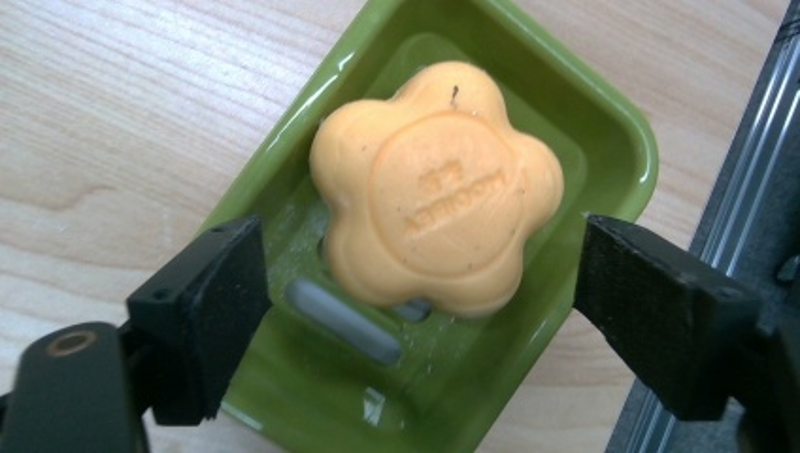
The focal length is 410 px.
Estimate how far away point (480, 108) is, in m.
0.099
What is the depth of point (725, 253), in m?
0.819
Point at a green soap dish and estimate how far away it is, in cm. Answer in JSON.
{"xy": [325, 401], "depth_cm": 12.7}
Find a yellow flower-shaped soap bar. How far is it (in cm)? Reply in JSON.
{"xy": [440, 184], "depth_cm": 10.2}
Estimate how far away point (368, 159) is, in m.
0.097
